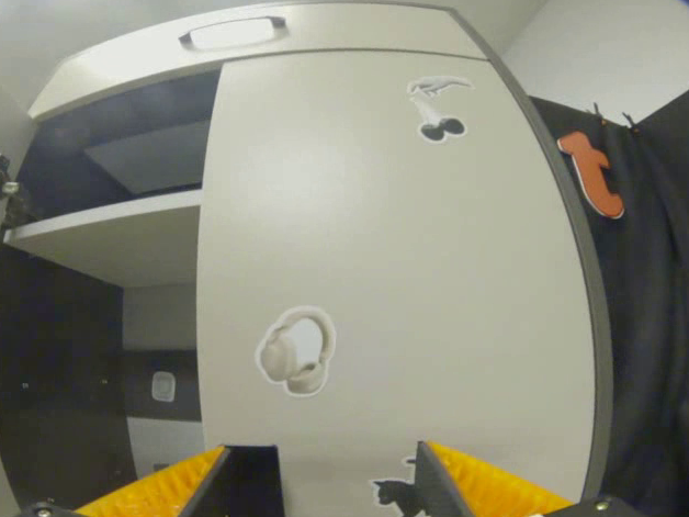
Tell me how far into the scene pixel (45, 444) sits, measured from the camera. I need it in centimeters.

Roughly 26.6 centimeters.

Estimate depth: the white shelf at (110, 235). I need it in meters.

Roughly 0.323 meters.

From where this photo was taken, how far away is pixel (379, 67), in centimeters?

Roughly 28.6 centimeters.

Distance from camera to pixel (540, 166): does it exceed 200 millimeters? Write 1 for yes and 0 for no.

1

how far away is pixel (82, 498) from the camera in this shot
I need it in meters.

Roughly 0.280 meters.

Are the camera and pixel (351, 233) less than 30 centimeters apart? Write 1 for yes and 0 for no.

1

